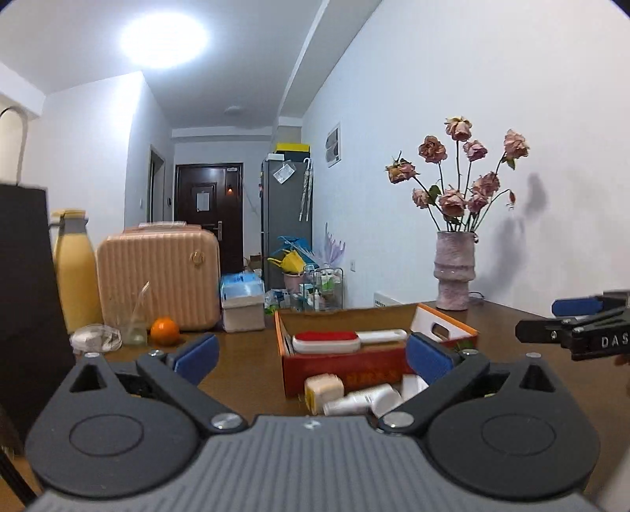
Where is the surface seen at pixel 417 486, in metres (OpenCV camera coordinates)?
(0.018, 0.039, 0.038)

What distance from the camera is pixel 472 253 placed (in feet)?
2.581

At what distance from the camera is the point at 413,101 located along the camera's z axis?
1273mm

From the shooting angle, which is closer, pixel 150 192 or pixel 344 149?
pixel 344 149

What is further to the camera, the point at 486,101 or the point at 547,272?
the point at 486,101

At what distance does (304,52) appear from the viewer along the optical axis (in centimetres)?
212.5

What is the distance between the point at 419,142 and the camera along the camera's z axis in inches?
50.66

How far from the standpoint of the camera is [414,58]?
118.2 centimetres

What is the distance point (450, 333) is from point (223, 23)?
2.626 m

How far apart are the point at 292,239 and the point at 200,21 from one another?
2301mm

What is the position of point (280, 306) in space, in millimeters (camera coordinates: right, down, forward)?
(-324, 435, 2894)

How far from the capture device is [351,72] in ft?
6.469

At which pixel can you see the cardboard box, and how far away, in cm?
(365, 364), 39.3 cm

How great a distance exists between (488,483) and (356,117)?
224.8 centimetres

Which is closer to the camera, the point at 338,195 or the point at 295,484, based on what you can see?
the point at 295,484

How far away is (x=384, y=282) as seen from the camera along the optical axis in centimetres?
173.6

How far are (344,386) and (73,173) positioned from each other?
3185mm

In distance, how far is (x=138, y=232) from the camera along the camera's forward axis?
2.021ft
